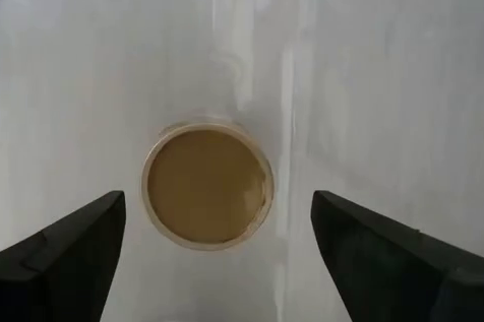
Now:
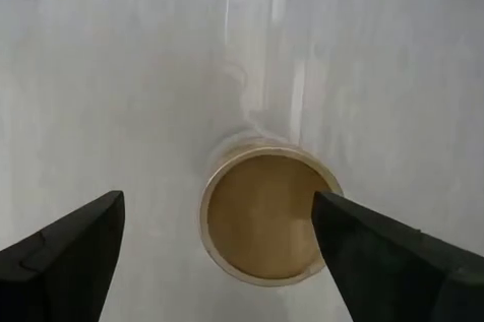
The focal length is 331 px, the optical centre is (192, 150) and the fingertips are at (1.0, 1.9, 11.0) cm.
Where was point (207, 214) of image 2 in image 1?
[148, 187]
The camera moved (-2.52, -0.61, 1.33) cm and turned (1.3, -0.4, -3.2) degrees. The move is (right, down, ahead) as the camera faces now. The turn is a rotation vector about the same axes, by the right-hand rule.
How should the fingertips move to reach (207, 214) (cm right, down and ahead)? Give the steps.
In image 1: (148, 187)
Lens distortion: small
Without the rotation = (148, 187) rotated by (-1.3, 0.4, 3.2) degrees = (148, 192)
Disparity in x = 148 - 207 = -59 px
Pixels from centre = 148 - 192 = -44 px
Depth = (focal length * move right - pixels from centre * move ahead) / disparity = (331 * (-2.52) - (-44) * 1.33) / (-59) = (-834.12 - (-58.52)) / (-59) = -775.6 / (-59) = 13.1 cm
Right of the camera = (x - centre x) * depth / focal length = (207 - 192) * 13.1 / 331 = 0.6 cm
Down from the camera = (y - centre y) * depth / focal length = (214 - 150) * 13.1 / 331 = 2.5 cm
Offset = (right, down, depth) - fingertips = (0.6, 2.5, 13.1) - (1.0, 1.9, 11.0) = (-0.4, 0.6, 2.1) cm
Would the fingertips close on that exact spot? no
